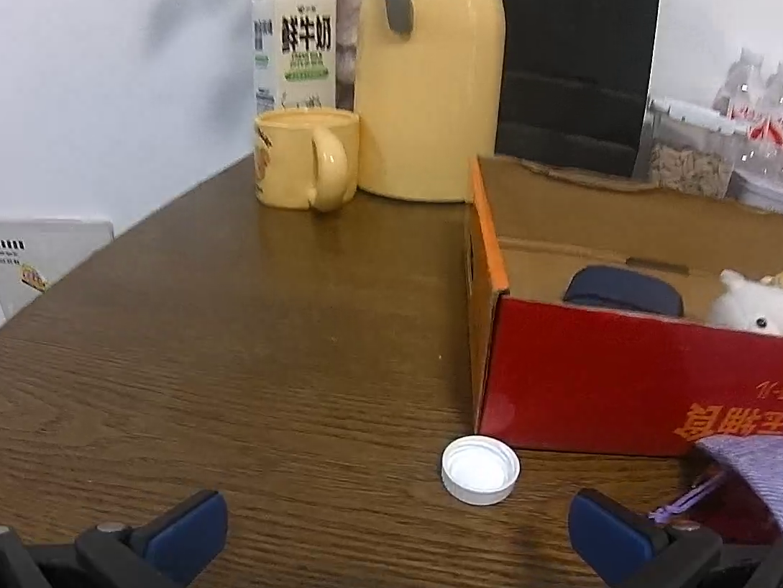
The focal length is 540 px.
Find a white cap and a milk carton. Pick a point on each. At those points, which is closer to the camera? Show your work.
White cap: pixel (480, 470), depth ≈ 20.0 cm
Milk carton: pixel (295, 47), depth ≈ 48.5 cm
Comparison: 20.0 < 48.5
Closer to the camera: white cap
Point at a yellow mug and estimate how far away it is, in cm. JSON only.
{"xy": [305, 157], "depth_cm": 41.9}
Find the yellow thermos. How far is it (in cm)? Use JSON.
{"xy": [431, 68], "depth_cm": 41.2}
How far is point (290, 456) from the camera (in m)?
0.21
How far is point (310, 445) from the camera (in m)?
0.22
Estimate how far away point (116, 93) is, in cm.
71.2
